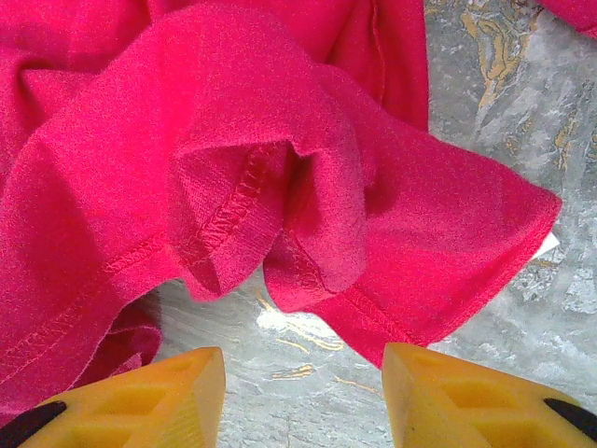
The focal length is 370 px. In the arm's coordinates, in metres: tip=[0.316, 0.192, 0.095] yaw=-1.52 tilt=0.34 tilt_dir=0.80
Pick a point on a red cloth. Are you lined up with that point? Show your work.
Red cloth: pixel (159, 175)
Spot straight below the gripper: (342, 267)
Gap right in the picture ≈ -0.053 m
Gap up in the picture ≈ 0.047 m
Picture right, in the arm's axes = (cos(yaw), sin(yaw)) = (cos(-1.52), sin(-1.52)) = (0.051, -0.999)
Picture up, in the arm's axes = (-sin(yaw), cos(yaw)) = (0.999, 0.051)
Move = gap right × picture right + gap up × picture up = -0.053 × (0.051, -0.999) + 0.047 × (0.999, 0.051) = (0.044, 0.055) m
New position = tip + move = (0.316, 0.192) + (0.044, 0.055) = (0.360, 0.247) m
Distance to move = √(0.044² + 0.055²) = 0.070 m
Lined up (within 0.02 m)? 0.070 ≥ 0.02, so no
